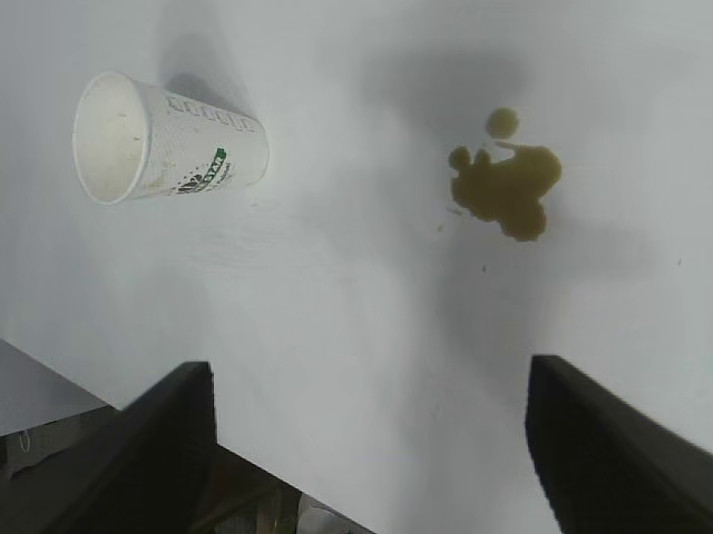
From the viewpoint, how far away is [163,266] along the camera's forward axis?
1.654ft

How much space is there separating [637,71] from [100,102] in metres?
0.29

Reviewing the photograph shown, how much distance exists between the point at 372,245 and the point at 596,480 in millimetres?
294

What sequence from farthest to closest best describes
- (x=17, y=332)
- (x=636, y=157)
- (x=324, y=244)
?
(x=17, y=332)
(x=324, y=244)
(x=636, y=157)

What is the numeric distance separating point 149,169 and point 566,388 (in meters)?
0.27

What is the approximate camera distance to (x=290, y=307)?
1.386 feet

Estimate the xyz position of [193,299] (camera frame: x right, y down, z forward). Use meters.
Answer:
(-0.140, 0.038, 0.482)

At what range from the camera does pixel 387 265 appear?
1.229ft

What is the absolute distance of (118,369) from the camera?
1.782 ft

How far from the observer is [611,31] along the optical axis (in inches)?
11.58

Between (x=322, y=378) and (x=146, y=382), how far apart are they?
203 mm

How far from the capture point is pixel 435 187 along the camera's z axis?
35.4cm

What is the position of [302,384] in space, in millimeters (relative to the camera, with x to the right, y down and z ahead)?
(-42, 95, 417)

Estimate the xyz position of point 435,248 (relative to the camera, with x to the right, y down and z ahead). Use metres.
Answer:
(0.047, -0.004, 0.355)

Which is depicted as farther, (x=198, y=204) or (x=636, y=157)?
(x=198, y=204)

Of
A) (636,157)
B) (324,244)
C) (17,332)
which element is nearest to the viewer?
(636,157)

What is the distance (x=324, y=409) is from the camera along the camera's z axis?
1.329 feet

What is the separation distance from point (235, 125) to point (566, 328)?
248mm

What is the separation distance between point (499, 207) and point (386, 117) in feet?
0.32

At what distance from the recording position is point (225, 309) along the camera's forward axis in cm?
46.0

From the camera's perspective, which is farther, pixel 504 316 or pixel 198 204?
pixel 198 204

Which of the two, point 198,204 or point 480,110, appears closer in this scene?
point 480,110

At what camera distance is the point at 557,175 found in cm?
31.2
